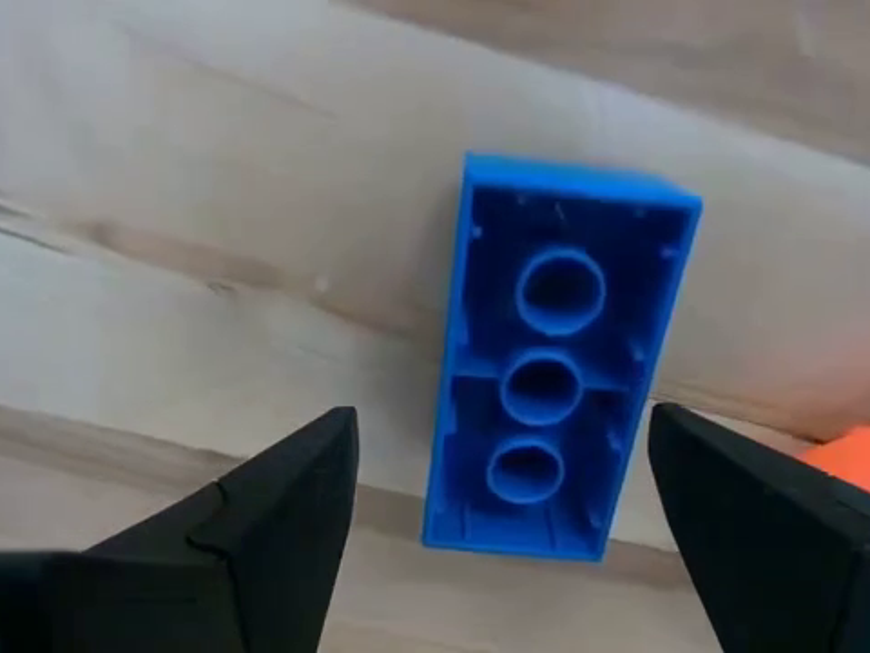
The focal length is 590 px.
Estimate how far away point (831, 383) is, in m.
0.120
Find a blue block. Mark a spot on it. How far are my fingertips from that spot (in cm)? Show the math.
Where the fingertips would meet: pixel (510, 428), depth ~ 10.9 cm
Blue block: pixel (575, 234), depth ~ 9.0 cm
Forward = object depth - fingertip depth = 9.0 - 10.9 = -1.9 cm
Right of the fingertips ~ 0.8 cm
Down from the fingertips ~ -3.3 cm
Distance = sqrt(forward**2 + right**2 + down**2) = sqrt((-1.9)**2 + 0.8**2 + (-3.3)**2) = 3.9 cm
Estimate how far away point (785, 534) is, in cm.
6.8
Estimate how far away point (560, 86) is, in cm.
9.5
